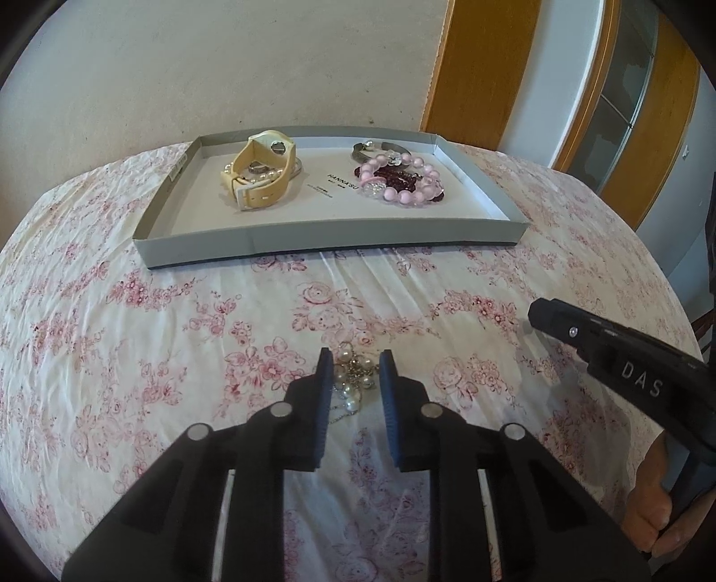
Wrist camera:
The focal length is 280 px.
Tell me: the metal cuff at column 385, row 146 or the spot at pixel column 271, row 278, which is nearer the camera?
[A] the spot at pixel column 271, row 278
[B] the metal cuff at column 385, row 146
[A] the spot at pixel column 271, row 278
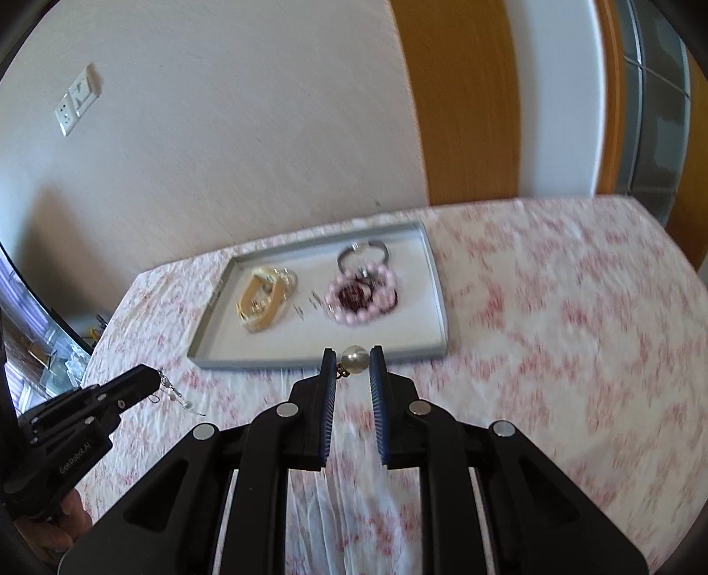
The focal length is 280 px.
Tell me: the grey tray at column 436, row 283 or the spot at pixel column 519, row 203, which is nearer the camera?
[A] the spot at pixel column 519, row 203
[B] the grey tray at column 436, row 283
[B] the grey tray at column 436, row 283
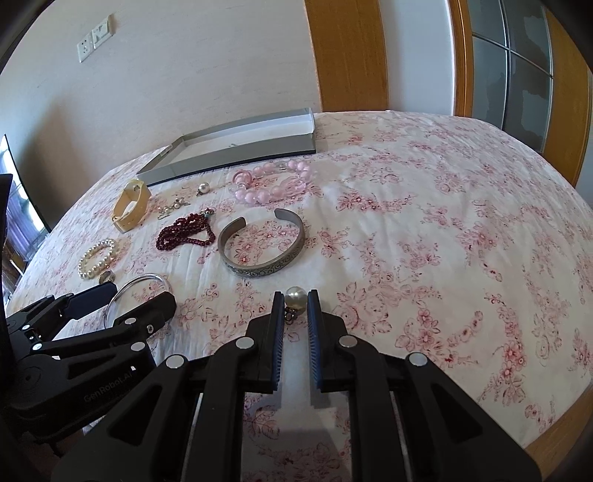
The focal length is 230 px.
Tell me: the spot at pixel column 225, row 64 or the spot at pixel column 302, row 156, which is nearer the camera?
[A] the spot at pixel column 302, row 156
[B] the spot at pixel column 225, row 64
[A] the spot at pixel column 302, row 156
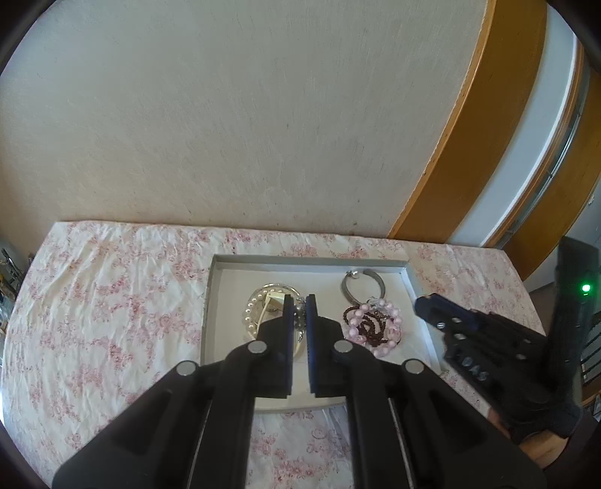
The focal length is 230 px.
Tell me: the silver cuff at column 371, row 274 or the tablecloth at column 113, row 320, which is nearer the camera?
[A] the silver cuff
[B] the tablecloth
[B] the tablecloth
